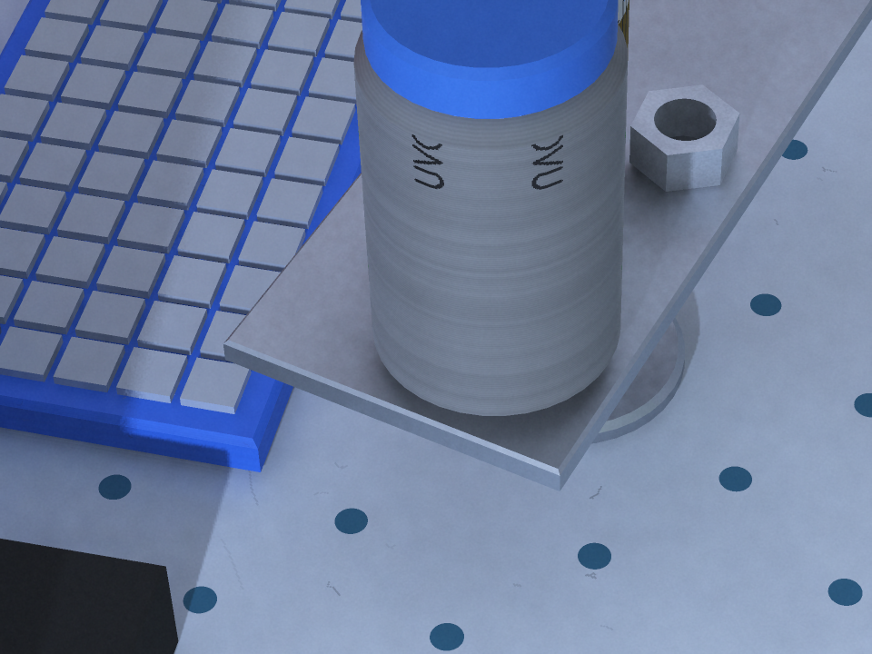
The distance between the camera and the nut at (684, 120) comes out to 73.7 cm.
The z-distance from the camera to the spot at pixel (239, 418) is 76.8 cm.
As the crow flies, the nut at (684, 120) to the spot at pixel (239, 418) is 15.1 cm.
In camera coordinates, the spot at pixel (368, 211) has a depth of 64.5 cm.
Measured point to point, the spot at pixel (42, 478) and the spot at pixel (112, 86) are 14.8 cm apart.
By my estimate, the spot at pixel (165, 410) is 77.1 cm from the camera.
Of the spot at pixel (361, 204) and the spot at pixel (112, 86), the lower depth value goes to the spot at pixel (361, 204).
The camera sees the spot at pixel (42, 478) at a depth of 77.3 cm.
